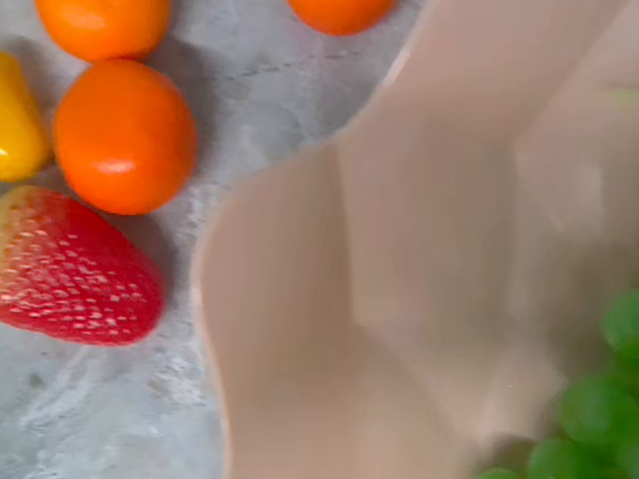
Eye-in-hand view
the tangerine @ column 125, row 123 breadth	0.042 m
